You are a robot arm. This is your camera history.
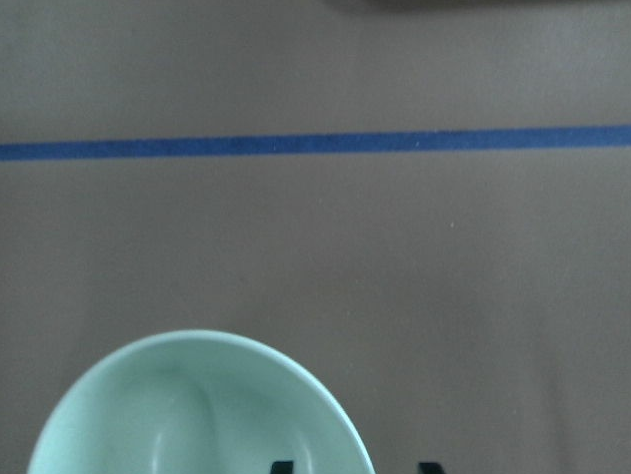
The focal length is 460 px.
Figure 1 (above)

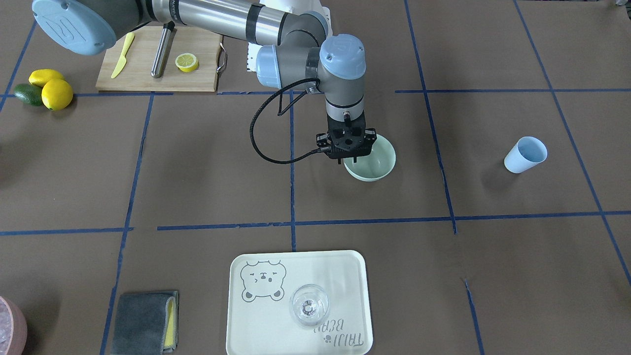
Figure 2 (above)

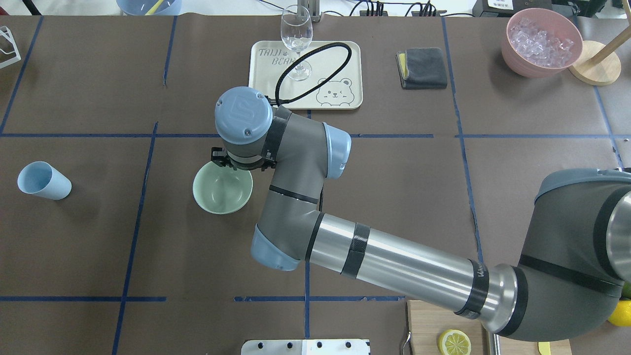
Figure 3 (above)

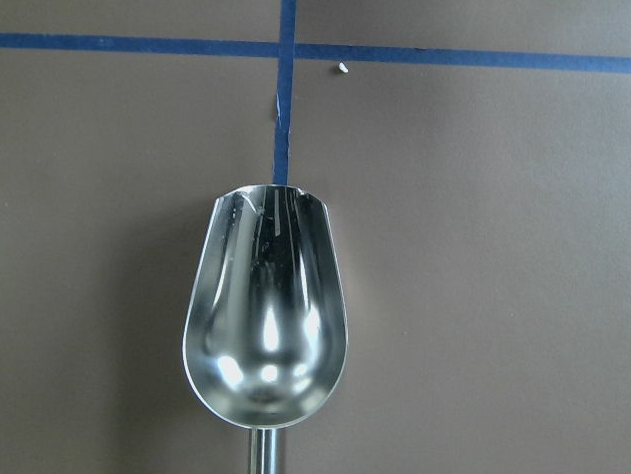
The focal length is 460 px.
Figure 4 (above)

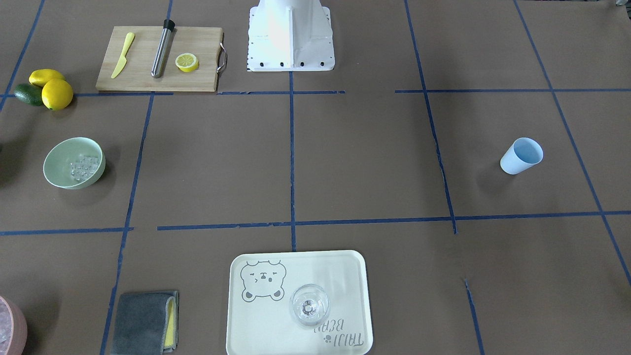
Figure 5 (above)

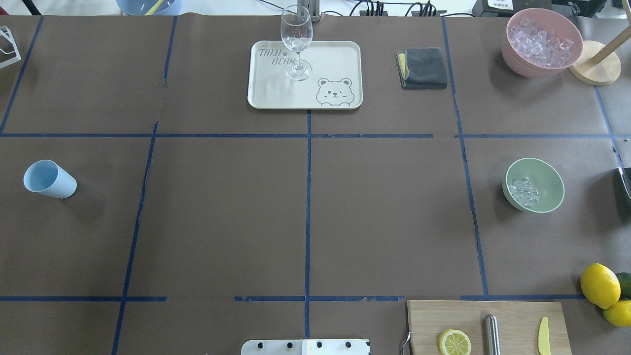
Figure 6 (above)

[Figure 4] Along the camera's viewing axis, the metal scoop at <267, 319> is 29 cm out.
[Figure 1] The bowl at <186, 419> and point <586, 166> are 23 cm apart.
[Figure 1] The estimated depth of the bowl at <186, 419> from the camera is 22 cm.
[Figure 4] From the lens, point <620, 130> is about 30 cm away.
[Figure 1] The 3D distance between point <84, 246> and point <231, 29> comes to 15 cm.
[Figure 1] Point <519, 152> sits 23 cm from the camera.
